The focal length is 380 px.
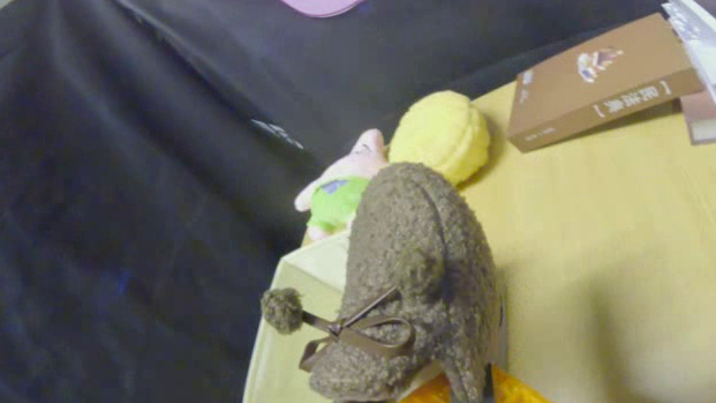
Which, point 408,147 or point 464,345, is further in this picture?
point 408,147

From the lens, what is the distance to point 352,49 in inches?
32.92

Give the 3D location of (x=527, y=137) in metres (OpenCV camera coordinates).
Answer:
(0.225, -0.103, 0.472)

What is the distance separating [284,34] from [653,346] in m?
0.973

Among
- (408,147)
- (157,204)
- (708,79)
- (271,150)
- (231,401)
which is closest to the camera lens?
(708,79)

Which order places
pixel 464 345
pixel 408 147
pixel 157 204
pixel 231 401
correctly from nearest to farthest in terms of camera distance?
pixel 464 345 < pixel 408 147 < pixel 231 401 < pixel 157 204

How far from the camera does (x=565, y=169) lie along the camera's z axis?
421 millimetres

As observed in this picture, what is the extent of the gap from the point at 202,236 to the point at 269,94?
0.455 m

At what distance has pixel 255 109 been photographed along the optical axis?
103.6cm

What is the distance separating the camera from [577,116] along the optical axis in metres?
0.405

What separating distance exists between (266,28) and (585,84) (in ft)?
2.441

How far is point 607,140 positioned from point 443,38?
0.506 meters

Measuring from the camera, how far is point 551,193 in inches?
16.48

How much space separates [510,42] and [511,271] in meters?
0.603

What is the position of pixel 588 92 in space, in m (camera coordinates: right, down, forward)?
(0.277, -0.166, 0.395)

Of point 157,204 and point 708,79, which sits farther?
point 157,204

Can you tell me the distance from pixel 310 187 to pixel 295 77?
0.416 meters

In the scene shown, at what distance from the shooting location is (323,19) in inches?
31.06

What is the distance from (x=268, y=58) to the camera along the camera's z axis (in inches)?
35.42

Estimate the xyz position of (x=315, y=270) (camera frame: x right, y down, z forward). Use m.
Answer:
(-0.056, 0.096, 0.465)

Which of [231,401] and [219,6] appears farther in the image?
[219,6]

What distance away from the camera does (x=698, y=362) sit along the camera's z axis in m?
0.190

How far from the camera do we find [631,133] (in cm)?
37.0
